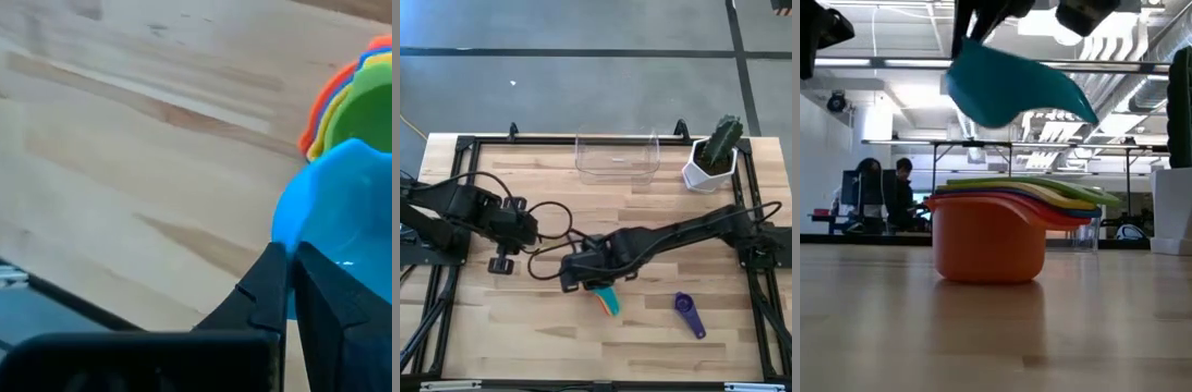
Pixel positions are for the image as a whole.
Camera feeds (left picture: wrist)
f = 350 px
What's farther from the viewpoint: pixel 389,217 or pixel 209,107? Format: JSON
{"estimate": "pixel 209,107"}

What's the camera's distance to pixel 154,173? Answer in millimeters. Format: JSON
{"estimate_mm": 311}

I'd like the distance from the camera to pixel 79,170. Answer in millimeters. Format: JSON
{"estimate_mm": 350}

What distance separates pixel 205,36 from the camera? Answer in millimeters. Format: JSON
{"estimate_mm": 256}

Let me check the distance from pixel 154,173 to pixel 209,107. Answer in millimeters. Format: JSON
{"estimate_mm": 77}

